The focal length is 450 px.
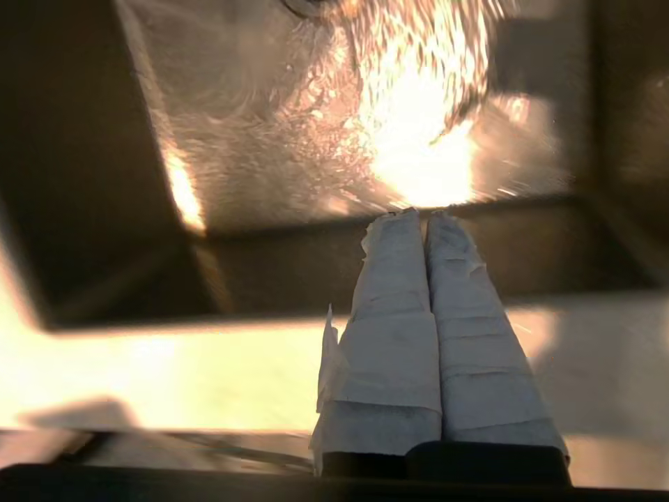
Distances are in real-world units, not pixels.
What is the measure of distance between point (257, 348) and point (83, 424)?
0.743 ft

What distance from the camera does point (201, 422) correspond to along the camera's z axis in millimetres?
398

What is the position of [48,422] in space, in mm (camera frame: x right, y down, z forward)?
(-281, 170, 469)

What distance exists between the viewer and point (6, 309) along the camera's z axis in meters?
0.429

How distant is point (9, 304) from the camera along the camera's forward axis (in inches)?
16.82

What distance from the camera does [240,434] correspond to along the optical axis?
1.267 ft

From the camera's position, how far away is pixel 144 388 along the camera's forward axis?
41.0 cm

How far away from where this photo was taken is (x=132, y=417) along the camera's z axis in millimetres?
427

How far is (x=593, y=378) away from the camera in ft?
0.901

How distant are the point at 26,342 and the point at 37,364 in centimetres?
2.4

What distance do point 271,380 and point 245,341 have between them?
38 mm

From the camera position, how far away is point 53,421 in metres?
0.466

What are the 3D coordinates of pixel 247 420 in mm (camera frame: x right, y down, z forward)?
(-71, 140, 380)

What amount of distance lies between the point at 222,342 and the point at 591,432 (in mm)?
275

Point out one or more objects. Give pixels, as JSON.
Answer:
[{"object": "sink", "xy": [319, 272]}]
